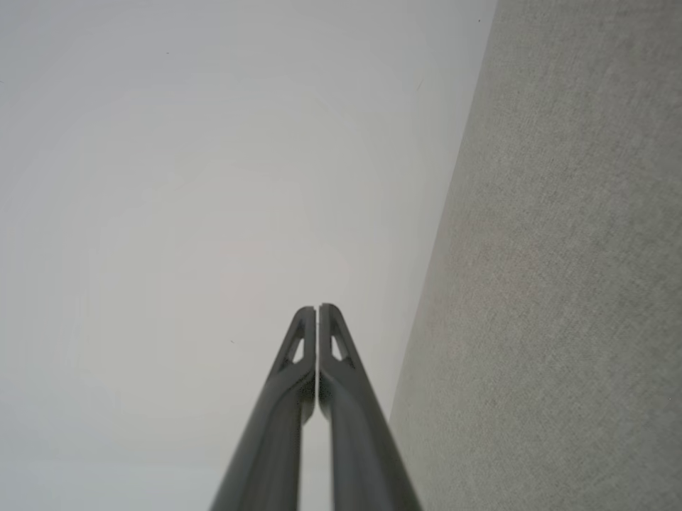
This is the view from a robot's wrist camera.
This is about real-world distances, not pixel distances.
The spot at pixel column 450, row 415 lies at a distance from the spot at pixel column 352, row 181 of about 362 mm.
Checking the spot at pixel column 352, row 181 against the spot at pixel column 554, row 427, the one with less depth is the spot at pixel column 554, row 427.
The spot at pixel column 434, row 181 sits 582 mm from the camera.
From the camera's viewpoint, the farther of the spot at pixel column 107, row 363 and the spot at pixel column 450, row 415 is the spot at pixel column 107, row 363.
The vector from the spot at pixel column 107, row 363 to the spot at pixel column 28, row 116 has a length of 466 mm.
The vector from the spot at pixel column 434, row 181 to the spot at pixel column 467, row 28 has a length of 213 mm.
